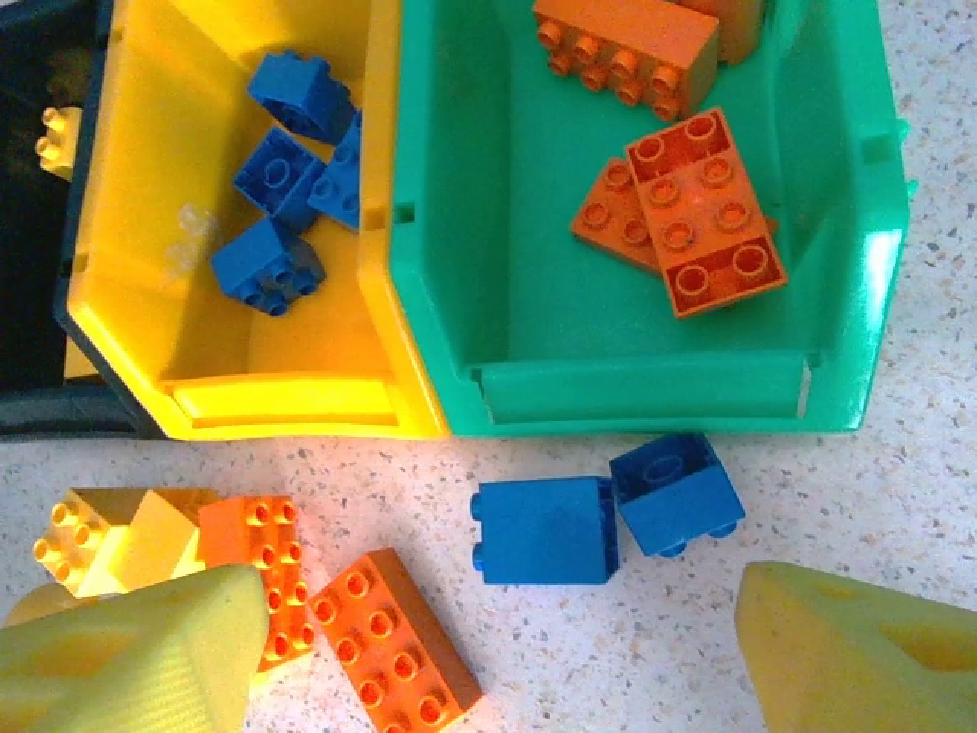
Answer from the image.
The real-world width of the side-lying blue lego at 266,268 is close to 3.8cm.
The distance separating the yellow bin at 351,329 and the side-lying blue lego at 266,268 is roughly 4.1cm.
